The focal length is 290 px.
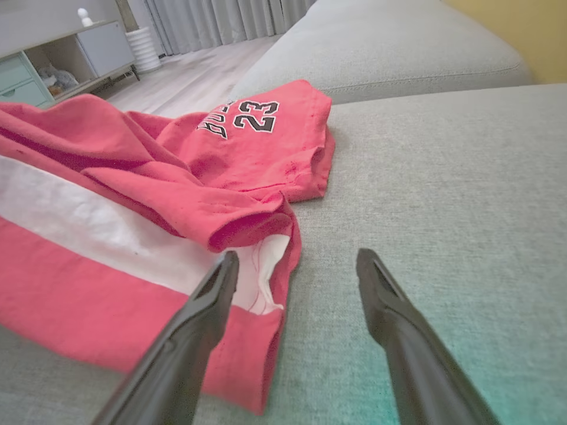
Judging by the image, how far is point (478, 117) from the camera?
237 millimetres

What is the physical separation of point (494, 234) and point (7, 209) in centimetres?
25.2

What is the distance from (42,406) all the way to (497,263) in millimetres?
216

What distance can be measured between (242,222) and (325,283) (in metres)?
0.049

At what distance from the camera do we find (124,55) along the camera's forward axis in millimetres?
2611

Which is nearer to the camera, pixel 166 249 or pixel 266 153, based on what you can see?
pixel 166 249

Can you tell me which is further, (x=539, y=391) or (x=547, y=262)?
(x=547, y=262)

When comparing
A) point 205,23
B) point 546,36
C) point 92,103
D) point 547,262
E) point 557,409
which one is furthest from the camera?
point 205,23

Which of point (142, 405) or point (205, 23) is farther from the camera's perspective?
point (205, 23)

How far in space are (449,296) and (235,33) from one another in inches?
152.56

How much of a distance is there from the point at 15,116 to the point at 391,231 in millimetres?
222

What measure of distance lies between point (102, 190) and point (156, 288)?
0.199 ft

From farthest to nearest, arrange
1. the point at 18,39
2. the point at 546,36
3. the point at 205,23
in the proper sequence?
the point at 205,23 → the point at 18,39 → the point at 546,36

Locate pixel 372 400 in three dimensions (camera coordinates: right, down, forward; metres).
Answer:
(0.032, 0.068, 0.099)

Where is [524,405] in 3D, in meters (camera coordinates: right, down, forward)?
(0.081, 0.065, 0.087)

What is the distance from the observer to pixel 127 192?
0.486ft

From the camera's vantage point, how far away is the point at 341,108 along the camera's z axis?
30.9cm

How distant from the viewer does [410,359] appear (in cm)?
6.4

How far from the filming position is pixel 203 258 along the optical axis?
145 millimetres

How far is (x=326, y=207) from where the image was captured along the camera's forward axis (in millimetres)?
179

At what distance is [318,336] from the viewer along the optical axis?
119 mm

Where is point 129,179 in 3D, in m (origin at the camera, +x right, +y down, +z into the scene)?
(-0.078, -0.017, 0.151)

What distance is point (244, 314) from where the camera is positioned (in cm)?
12.4
